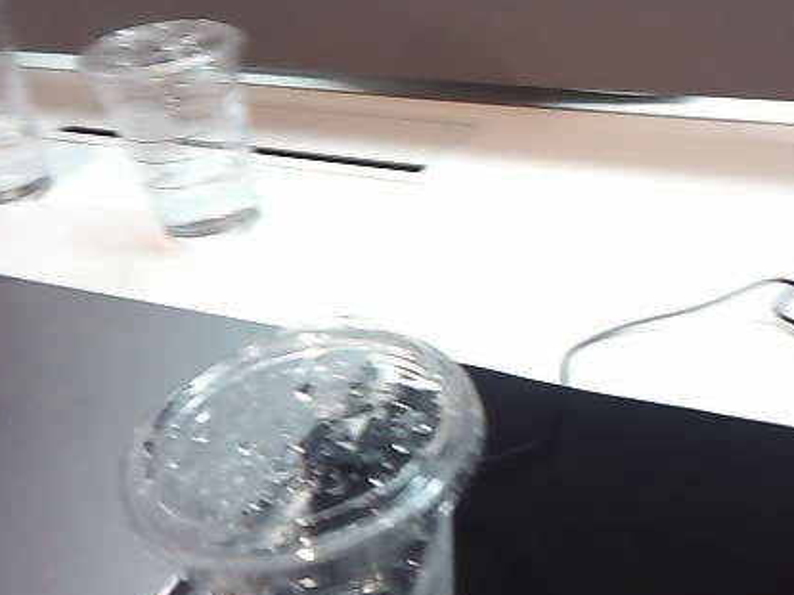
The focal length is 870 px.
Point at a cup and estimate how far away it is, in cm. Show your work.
Position in the image: (163, 77)
Endpoints: (159, 23), (178, 237)
Span in pixels = √((178 − 159)² + (237 − 23)²) = 215 px
Real span ≈ 13.4 cm
Depth = focal length × real span ÷ span in pixels = 870 × 13.4 ÷ 215 = 54.2 cm
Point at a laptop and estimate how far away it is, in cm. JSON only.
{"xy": [27, 590], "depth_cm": 32.0}
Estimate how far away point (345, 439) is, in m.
0.23
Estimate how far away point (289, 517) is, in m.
0.21
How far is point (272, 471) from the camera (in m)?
0.23
